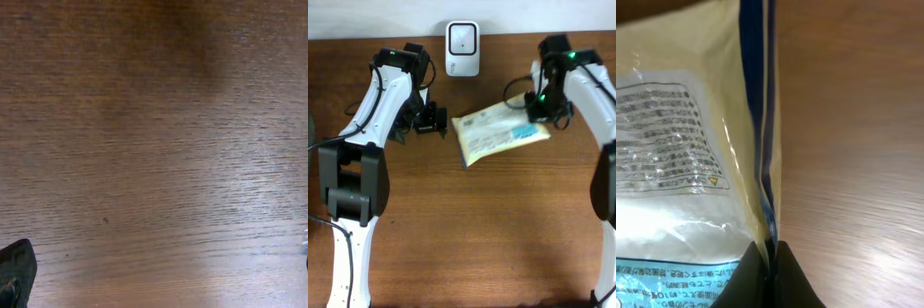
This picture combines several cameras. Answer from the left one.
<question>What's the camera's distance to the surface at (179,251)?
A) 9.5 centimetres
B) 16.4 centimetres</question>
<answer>B</answer>
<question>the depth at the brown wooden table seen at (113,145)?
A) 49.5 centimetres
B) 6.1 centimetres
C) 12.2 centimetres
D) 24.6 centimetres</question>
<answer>C</answer>
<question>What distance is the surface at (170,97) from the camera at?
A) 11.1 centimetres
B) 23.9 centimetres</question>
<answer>A</answer>
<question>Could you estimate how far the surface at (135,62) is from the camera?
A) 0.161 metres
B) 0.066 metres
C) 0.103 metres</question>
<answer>C</answer>
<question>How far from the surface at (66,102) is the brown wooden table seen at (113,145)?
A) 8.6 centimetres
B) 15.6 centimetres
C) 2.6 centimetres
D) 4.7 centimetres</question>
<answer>C</answer>
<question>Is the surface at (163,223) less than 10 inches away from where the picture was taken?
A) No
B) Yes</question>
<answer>B</answer>
